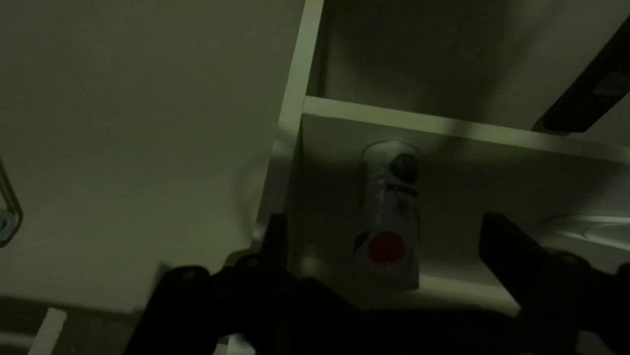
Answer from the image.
Query: Depth reading at the small bottle at 391,207?
Result: 22.2 centimeters
Query: i wonder if the small bottle at 391,207 is wider than 1.8 centimeters
Result: yes
